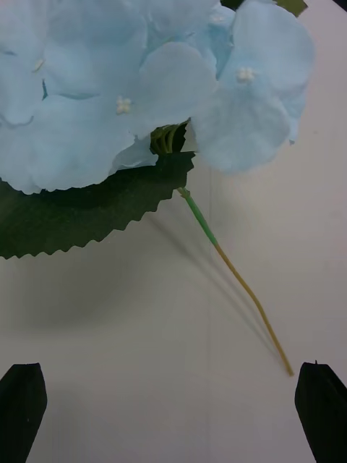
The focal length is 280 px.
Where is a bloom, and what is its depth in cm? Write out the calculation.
Location: (260, 95)
Endpoints: (226, 170), (291, 14)
Size in pixels = √((291 − 226)² + (170 − 14)²) = 169 px
True size ≈ 6.4 cm
Depth = focal length × true size ÷ size in pixels = 280 × 6.4 ÷ 169 = 10.6 cm
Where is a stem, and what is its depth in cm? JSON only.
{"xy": [235, 272], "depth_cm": 21.7}
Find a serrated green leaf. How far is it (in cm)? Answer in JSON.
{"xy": [47, 222], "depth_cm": 9.4}
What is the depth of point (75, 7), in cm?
8.7
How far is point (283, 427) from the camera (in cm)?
22.0
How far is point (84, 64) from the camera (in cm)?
9.3
